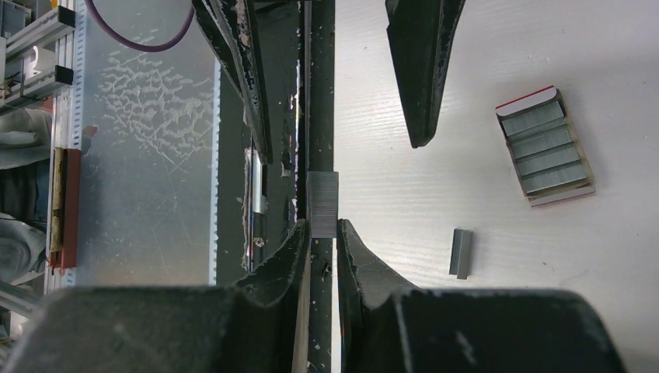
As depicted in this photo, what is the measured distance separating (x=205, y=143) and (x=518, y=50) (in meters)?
0.340

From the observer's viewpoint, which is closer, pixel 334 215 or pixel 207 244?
pixel 334 215

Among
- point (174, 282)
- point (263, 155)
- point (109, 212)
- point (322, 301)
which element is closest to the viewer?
point (263, 155)

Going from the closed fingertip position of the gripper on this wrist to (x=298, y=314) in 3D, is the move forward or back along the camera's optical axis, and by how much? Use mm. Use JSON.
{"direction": "back", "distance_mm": 80}

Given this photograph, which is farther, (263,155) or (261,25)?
(261,25)

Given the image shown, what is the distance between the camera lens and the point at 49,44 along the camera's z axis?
0.658m

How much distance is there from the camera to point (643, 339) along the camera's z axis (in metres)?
0.207

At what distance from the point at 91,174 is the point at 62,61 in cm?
25.5

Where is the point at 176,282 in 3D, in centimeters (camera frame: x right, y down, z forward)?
(-19.6, 12.3, 43.3)

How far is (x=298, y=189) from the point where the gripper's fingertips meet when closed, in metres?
0.198

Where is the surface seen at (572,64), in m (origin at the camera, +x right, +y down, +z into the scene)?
(0.169, -0.085, 0.230)

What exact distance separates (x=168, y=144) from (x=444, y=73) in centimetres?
41.9

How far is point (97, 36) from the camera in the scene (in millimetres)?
564

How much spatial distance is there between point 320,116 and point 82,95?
0.495m

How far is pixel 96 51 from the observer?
564mm

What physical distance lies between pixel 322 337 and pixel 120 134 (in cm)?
43.2

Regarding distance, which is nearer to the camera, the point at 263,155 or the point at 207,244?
the point at 263,155

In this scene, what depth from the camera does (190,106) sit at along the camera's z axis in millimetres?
432

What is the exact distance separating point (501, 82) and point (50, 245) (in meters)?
0.674

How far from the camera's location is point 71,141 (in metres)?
0.595

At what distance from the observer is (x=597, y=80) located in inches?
8.76

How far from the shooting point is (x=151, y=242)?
463 mm

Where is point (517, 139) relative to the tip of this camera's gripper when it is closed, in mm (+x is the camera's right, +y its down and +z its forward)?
(139, -52, 92)

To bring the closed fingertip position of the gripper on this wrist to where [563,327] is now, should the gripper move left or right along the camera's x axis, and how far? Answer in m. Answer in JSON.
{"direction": "right", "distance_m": 0.024}

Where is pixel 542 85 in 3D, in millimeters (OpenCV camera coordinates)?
(154, -74, 239)

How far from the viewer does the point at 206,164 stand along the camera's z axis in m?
0.411

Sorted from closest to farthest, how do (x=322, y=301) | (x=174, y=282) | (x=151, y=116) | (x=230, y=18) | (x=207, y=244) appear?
(x=230, y=18)
(x=322, y=301)
(x=207, y=244)
(x=174, y=282)
(x=151, y=116)
